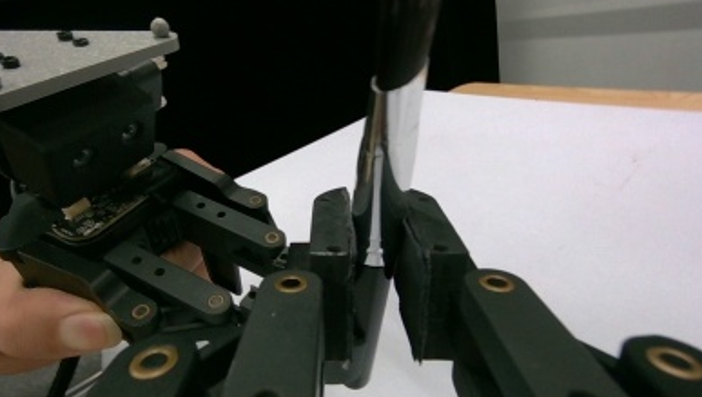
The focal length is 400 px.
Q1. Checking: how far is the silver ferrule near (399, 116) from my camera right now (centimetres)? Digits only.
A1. 7.2

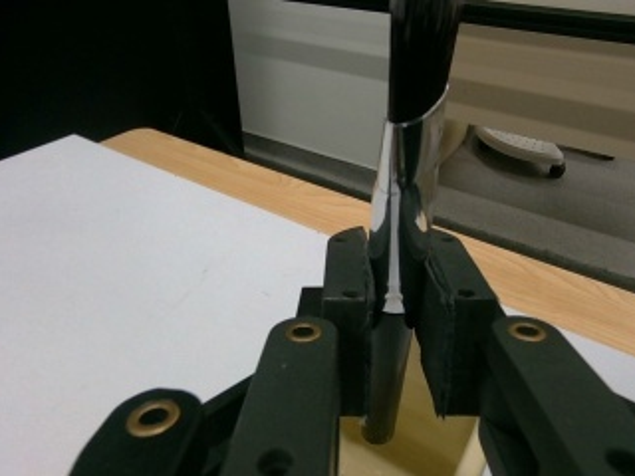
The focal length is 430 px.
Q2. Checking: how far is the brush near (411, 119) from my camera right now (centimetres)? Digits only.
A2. 7.3

